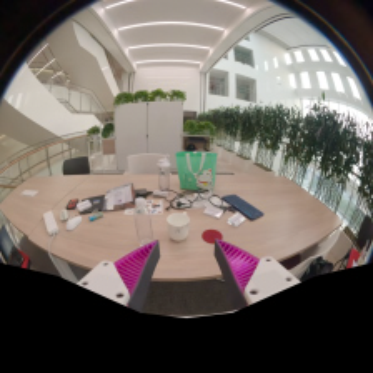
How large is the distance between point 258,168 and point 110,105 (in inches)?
264.51

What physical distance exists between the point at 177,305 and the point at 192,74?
8530mm

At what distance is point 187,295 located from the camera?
111.9 centimetres

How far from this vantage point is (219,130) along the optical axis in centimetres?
490.6

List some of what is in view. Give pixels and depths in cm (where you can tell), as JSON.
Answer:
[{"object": "green jug-like container", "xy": [197, 168], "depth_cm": 96.2}, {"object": "white cup", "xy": [177, 224]}, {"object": "large round wooden table", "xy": [284, 208], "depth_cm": 81.3}]

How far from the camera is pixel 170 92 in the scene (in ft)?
9.355

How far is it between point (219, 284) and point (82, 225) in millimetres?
1376

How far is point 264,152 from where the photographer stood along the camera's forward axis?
3064 millimetres

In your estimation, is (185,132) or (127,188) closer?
(127,188)

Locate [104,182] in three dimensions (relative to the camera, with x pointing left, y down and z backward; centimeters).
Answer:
(71.3, -2.9, -110.0)

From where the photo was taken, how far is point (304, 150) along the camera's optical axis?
1904 mm

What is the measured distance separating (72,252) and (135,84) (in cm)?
797.3

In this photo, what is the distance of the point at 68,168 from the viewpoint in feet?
4.794

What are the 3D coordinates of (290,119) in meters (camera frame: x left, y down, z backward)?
(-2.014, -1.301, -2.057)

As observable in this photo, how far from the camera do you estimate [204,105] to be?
6.685 metres

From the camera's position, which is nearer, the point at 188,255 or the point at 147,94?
the point at 188,255

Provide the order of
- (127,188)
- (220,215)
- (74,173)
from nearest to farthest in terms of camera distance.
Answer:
(220,215) → (127,188) → (74,173)

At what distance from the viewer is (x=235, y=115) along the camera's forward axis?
3795 mm
